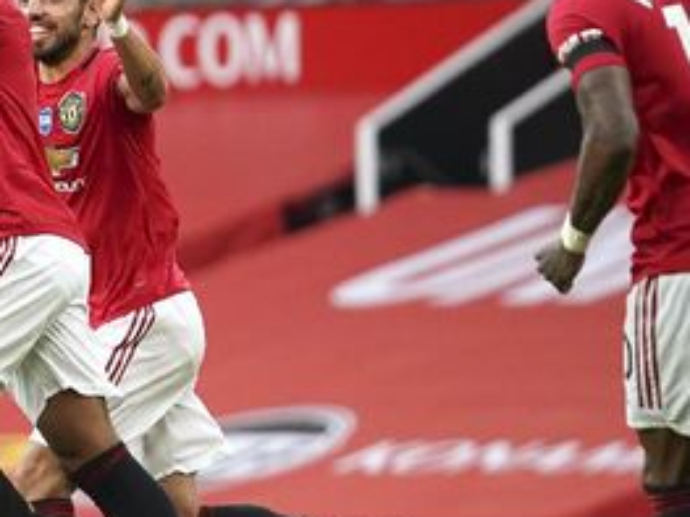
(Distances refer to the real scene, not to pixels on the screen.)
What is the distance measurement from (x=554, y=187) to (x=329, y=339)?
1805 millimetres

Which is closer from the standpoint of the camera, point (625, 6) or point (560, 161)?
point (625, 6)

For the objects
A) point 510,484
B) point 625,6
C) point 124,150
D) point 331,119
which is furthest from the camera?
point 331,119

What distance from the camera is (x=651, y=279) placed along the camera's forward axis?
16.0 metres

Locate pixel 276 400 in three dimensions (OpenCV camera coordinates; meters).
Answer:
(-0.38, 0.78, 37.53)

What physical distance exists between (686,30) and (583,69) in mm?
434

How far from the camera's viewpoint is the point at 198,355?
66.6 ft

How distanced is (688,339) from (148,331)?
176 inches

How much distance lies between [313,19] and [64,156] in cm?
2203

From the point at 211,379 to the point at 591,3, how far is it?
22.6 metres

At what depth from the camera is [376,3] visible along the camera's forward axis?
136ft

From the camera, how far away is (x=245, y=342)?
38.9 meters

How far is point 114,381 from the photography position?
2001cm

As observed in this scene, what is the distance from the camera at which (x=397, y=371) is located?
3751 cm

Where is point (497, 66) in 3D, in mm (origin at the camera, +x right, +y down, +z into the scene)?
(895, -1126, 39916)

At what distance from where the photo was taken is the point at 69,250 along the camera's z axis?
59.7 ft

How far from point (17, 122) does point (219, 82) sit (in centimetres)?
2453

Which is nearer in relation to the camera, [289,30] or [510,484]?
[510,484]

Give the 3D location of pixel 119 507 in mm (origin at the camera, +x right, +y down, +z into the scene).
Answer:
(-605, 668, 18184)

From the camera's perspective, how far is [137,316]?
66.1 feet

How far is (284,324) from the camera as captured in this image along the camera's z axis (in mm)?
39063

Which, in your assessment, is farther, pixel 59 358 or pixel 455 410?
pixel 455 410

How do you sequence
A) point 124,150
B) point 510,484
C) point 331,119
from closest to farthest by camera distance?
1. point 124,150
2. point 510,484
3. point 331,119
